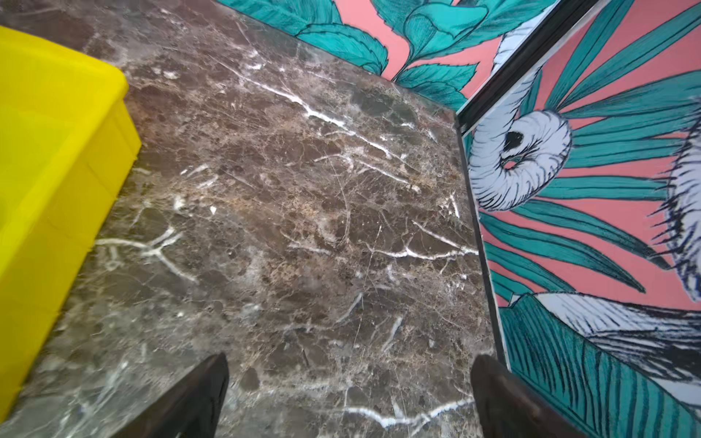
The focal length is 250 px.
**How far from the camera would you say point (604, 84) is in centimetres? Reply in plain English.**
Point (604, 84) lies at roughly 33.3 centimetres from the camera.

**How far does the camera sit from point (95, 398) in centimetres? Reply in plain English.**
Point (95, 398) is at a depth of 17.0 centimetres.

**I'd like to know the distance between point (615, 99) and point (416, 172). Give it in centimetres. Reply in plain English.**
The vector from point (615, 99) to point (416, 172) has a length of 26.0 centimetres.

